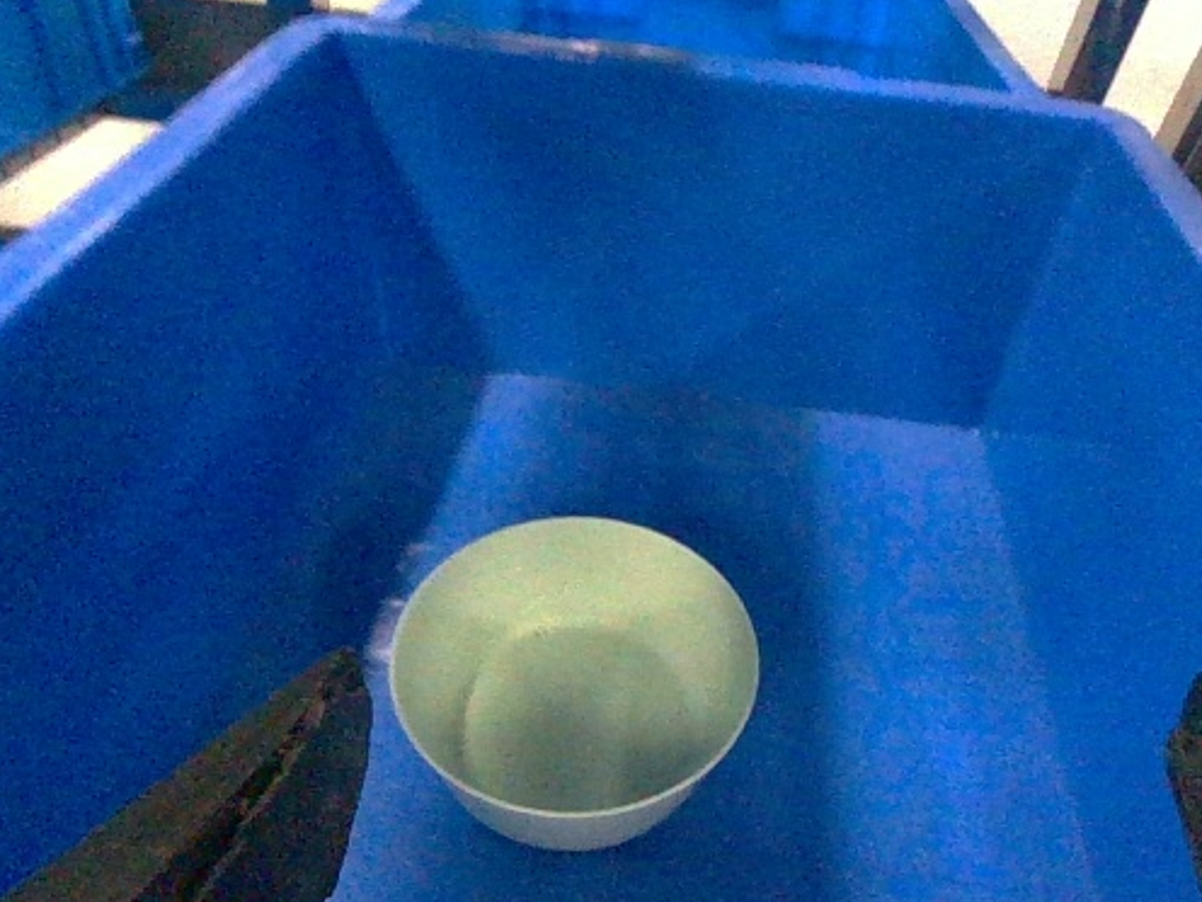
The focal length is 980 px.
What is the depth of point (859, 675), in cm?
39.1
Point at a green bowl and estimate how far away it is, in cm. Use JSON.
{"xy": [575, 680], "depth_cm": 37.2}
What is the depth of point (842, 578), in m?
0.430
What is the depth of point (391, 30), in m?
0.408
